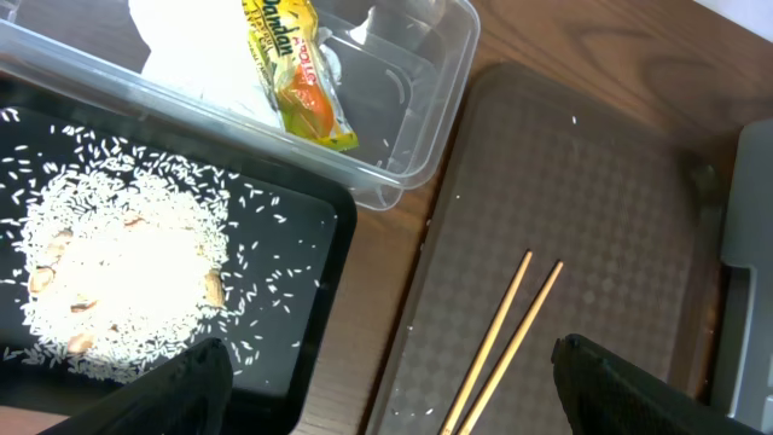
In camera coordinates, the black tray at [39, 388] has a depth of 26 cm.
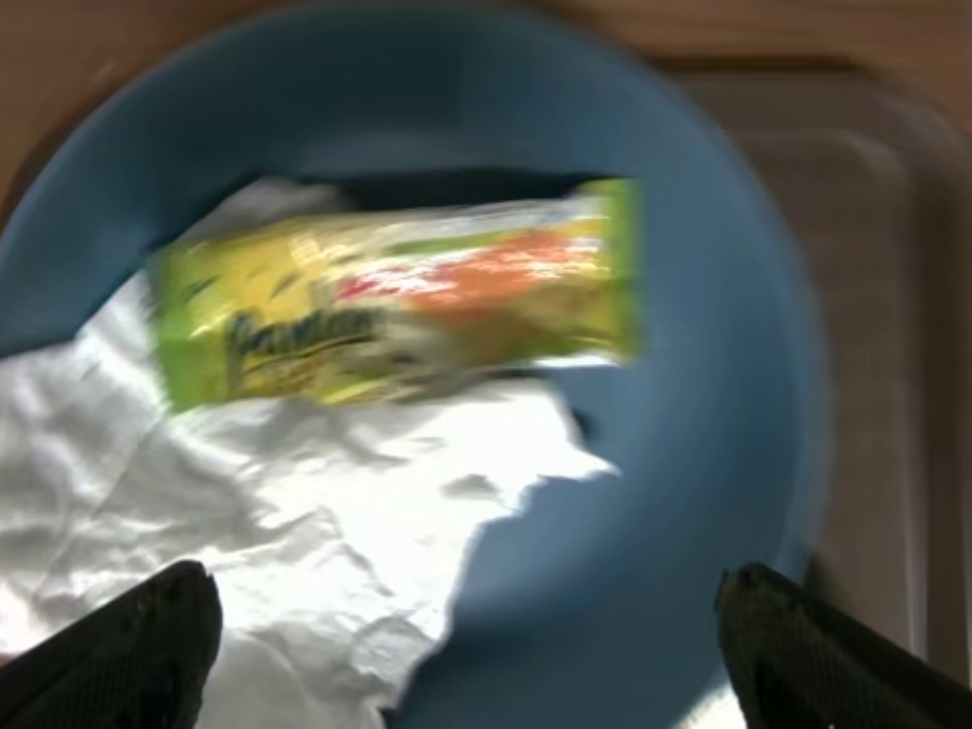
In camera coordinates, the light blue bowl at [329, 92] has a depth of 17 cm.
